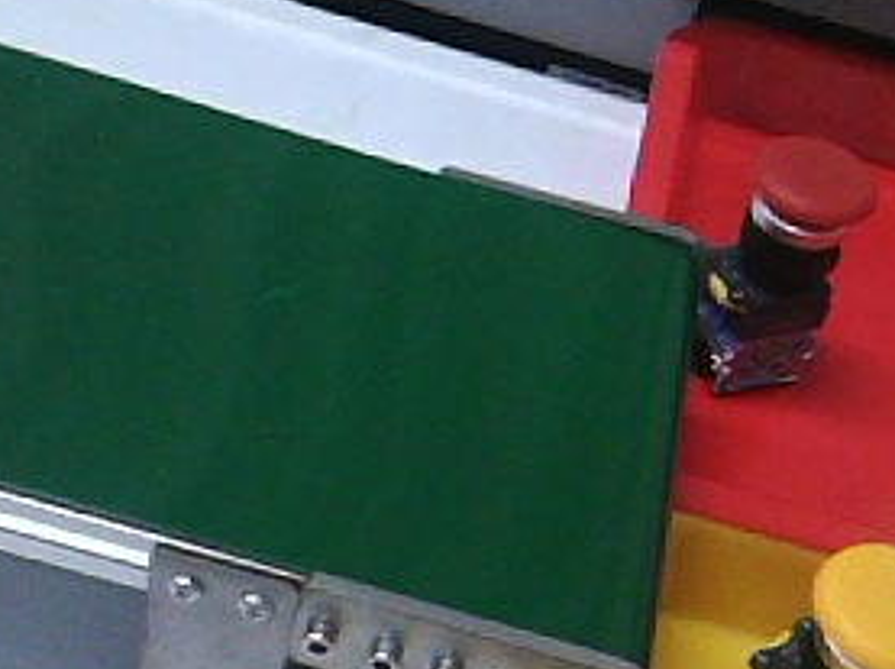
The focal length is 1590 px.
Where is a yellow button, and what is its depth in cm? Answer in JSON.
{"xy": [893, 615], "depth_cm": 35.4}
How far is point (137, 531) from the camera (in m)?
0.342
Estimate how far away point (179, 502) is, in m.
0.347
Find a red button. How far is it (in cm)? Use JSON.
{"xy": [812, 182], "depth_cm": 46.1}
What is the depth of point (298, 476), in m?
0.359
